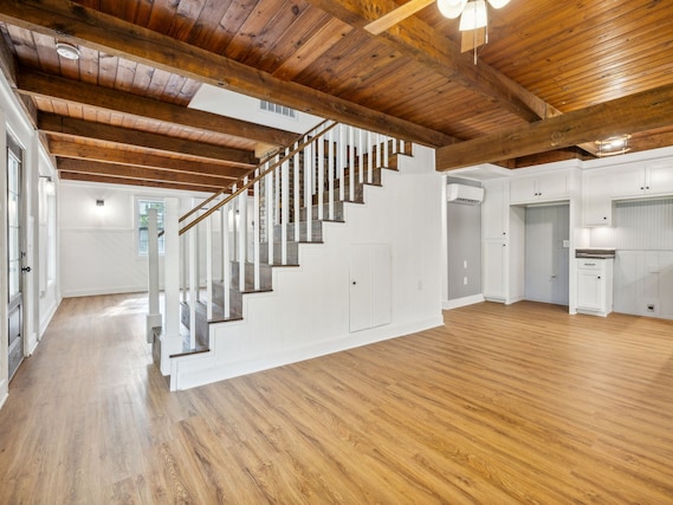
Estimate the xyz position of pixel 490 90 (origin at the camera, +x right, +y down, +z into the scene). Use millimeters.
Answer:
(1415, -1489, 3046)

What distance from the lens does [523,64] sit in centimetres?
304

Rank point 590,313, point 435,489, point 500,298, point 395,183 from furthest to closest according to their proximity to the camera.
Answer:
point 500,298 → point 590,313 → point 395,183 → point 435,489

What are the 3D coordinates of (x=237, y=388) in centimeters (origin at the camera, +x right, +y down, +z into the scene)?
(-87, 120, 295)

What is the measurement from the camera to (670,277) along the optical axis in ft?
17.3

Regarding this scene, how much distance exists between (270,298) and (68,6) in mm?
2622

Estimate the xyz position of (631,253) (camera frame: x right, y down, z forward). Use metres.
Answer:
(5.07, 0.02, 5.67)

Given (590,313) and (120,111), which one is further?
(590,313)

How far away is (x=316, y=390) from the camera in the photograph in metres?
2.90

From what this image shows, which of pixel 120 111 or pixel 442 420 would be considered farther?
pixel 120 111

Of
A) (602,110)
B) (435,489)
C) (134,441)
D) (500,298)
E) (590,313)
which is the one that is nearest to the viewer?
(435,489)

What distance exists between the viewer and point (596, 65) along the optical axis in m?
3.04

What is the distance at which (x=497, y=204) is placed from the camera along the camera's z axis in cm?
679

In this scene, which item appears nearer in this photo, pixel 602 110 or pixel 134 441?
pixel 134 441

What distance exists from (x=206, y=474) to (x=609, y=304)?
670 centimetres

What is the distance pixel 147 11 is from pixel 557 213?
723 centimetres

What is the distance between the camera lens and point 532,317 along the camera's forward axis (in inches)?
217

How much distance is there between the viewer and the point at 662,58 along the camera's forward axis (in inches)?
113

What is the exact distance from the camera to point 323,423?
2.38 meters

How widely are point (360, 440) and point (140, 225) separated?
8490mm

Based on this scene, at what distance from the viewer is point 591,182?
5.81m

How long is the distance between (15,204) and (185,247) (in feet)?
5.40

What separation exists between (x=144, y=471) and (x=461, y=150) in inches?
186
